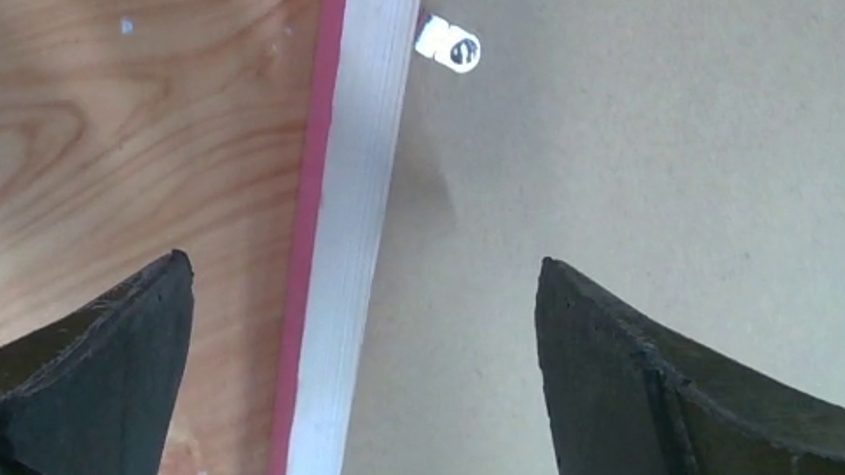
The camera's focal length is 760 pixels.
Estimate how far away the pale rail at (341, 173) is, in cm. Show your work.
Physical size: about 1.9 cm
Endpoints: (303, 167), (390, 181)
Size in the image = sqrt((390 - 303)^2 + (181 - 167)^2) = 88 px
Distance = focal length * physical size / size in the image = 760 * 1.9 / 88 = 16.4 cm
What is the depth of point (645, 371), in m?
0.091
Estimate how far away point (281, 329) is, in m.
0.187
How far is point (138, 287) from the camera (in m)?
0.121
